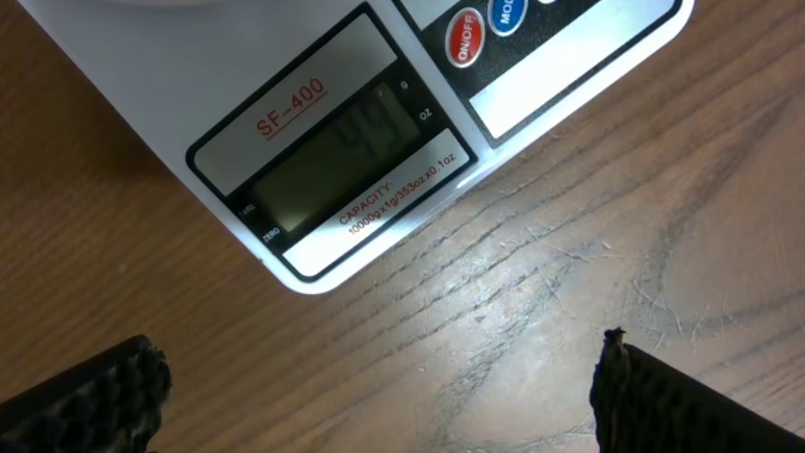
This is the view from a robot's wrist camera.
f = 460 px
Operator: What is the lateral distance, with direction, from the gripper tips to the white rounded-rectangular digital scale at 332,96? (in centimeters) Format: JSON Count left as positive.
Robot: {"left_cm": 1.4}
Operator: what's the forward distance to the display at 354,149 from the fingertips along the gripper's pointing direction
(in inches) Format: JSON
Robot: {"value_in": 2.3}
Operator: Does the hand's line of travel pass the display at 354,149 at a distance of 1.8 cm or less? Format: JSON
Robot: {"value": false}
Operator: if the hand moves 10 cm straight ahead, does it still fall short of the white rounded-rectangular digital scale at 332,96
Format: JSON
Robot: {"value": false}
